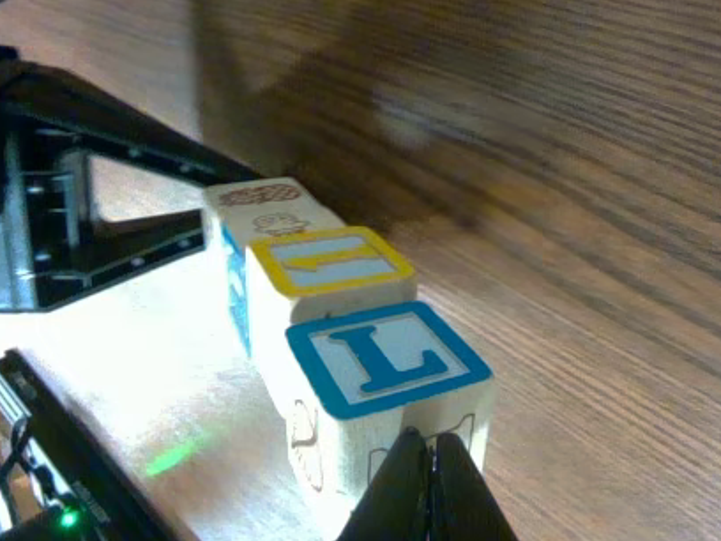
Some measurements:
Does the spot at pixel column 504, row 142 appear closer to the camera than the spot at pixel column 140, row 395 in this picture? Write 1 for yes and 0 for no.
1
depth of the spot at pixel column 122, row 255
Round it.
7 inches.
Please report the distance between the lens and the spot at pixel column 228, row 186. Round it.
7 inches.
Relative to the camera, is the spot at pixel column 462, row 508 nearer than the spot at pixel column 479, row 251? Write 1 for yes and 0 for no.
1
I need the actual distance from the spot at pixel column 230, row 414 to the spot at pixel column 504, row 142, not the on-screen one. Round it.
8 inches.
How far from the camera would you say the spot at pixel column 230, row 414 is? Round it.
11 inches.
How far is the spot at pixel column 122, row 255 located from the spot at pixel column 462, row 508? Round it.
6 inches.
